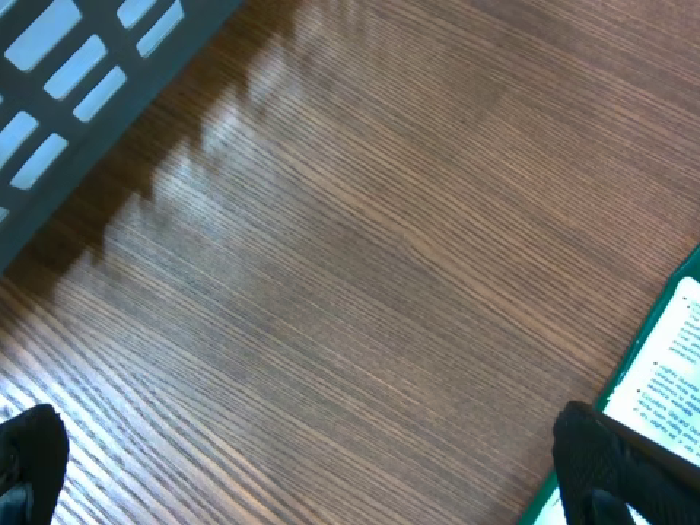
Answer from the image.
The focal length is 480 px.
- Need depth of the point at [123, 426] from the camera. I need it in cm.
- 21.6 cm.
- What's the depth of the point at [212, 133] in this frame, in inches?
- 9.4 in.
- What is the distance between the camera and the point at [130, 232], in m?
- 0.229 m.
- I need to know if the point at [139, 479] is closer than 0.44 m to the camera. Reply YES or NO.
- YES.
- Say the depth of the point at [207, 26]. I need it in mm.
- 234 mm.
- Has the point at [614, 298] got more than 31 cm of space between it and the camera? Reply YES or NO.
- NO.
